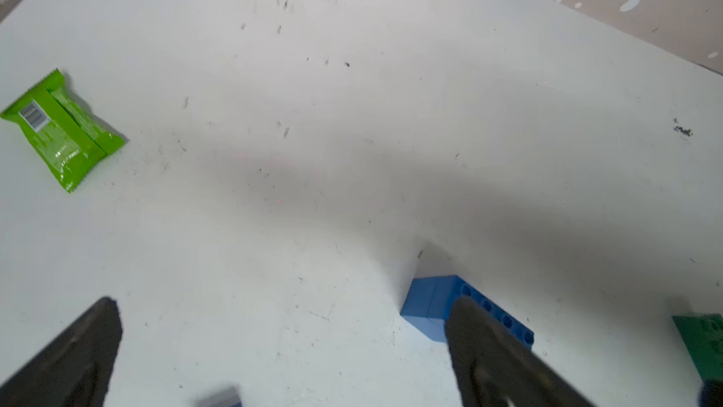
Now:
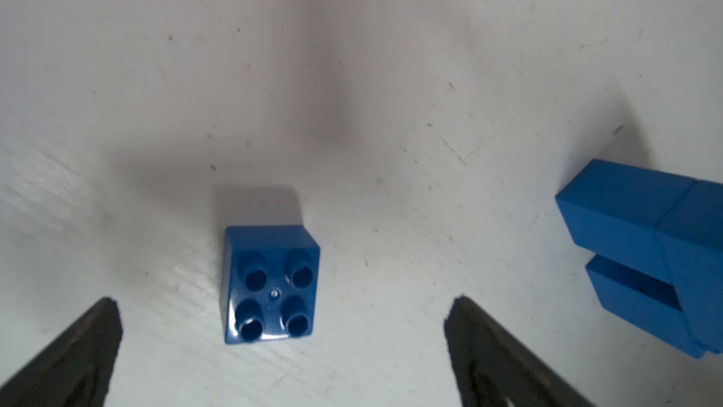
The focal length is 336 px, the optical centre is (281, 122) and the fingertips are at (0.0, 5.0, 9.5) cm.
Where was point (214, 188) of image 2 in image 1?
[183, 400]
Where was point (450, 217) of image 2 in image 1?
[334, 358]
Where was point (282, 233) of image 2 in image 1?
out of view
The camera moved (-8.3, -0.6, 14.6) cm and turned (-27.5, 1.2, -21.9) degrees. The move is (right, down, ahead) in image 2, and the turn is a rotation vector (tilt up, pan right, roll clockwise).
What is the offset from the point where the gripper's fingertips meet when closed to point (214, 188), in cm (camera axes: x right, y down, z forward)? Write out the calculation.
Same point in image 1: (183, 400)
Lens distortion: small, but non-square pixels can throw off triangulation
Estimated depth ≈ 12.4 cm
Right of the camera = (x − centre x) × depth ÷ focal length = (214 − 281) × 12.4 ÷ 336 = -2.5 cm
Down from the camera = (y − centre y) × depth ÷ focal length = (188 − 122) × 12.4 ÷ 336 = 2.4 cm
Offset = (right, down, depth) − fingertips = (-2.5, 2.4, 12.4) − (0.0, 5.0, 9.5) = (-2.5, -2.6, 2.9) cm
Between the fingers? no
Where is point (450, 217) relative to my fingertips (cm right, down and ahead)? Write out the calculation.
Same point in image 1: (334, 358)
Lens distortion: small
With the camera's turn undone = (334, 358) rotated by (27.5, -1.2, 21.9) degrees = (270, 170)
Parallax in x = 270 − 450 = -180 px
Pixels from centre = 270 − 281 = -11 px
Depth = (focal length × move right − pixels from centre × move ahead) ÷ parallax = (336 × (-8.3) − (-11) × 14.6) ÷ (-180) = (-2788.8 − (-160.6)) ÷ (-180) = -2628.2 ÷ (-180) = 14.6 cm
Right of the camera ≈ 7.4 cm
Down from the camera ≈ 3.9 cm
Offset = (right, down, depth) − fingertips = (7.4, 3.9, 14.6) − (0.0, 5.0, 9.5) = (7.4, -1.1, 5.1) cm
Between the fingers? no
